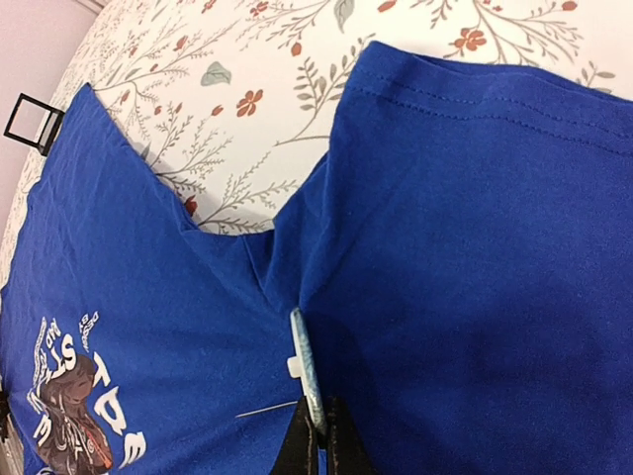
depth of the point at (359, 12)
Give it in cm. 14.2
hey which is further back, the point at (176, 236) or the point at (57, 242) point at (57, 242)
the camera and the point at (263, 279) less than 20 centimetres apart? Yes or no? Yes
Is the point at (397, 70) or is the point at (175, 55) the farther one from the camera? point at (175, 55)
